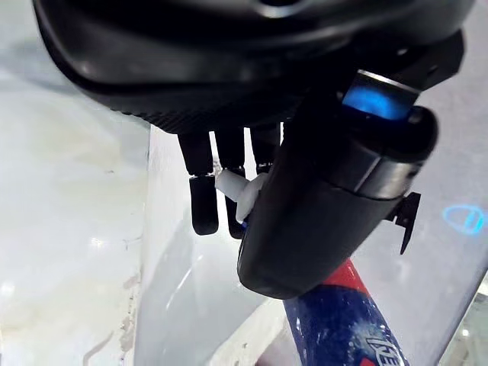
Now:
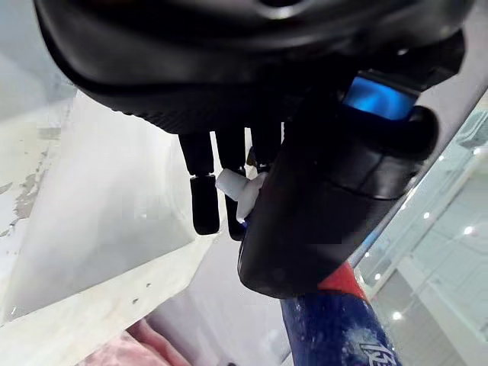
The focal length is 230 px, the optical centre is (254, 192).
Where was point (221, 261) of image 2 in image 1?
hidden
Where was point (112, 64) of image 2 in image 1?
on the gripper
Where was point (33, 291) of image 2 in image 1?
out of view
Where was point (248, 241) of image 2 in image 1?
on the gripper
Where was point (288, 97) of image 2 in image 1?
on the gripper
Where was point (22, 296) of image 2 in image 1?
out of view
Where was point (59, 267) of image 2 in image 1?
[170, 353]
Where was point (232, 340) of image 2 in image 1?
out of view
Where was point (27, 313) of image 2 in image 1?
out of view
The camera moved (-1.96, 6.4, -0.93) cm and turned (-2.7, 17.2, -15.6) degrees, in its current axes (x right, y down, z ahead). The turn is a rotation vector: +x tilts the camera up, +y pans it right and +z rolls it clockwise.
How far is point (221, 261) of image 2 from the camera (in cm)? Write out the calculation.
Same point in image 1: hidden, so can't triangulate
Depth ≈ 62.8 cm
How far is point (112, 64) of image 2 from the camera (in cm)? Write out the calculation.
Same point in image 1: it moves with the camera, so can't triangulate
Depth ≈ 4.5 cm
